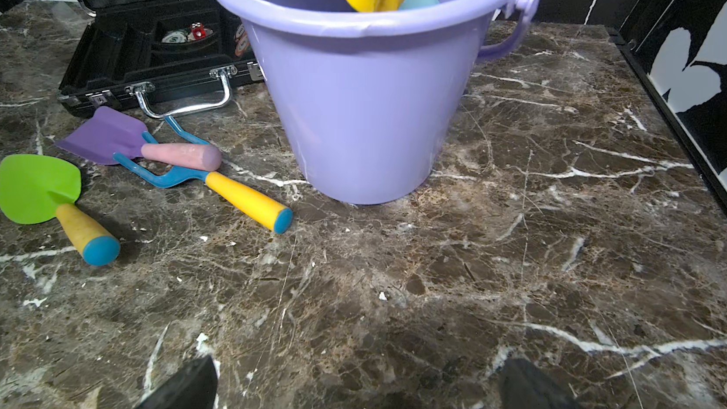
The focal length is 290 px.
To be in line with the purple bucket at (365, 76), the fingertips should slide 5 mm right.
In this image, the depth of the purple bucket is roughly 168 mm.
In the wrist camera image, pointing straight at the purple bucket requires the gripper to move up.
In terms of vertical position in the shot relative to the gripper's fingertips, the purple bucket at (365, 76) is further up.
